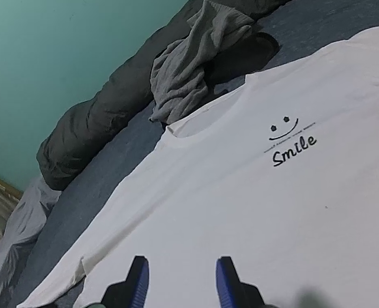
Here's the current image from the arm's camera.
closer to camera (the shirt seen at (305, 226) vs the spot at (172, 269))	The shirt seen at (305, 226)
lens-to-spot at (40, 87) distance	1256 millimetres
deeper object, the spot at (339, 255) vs the spot at (70, 42)	The spot at (70, 42)
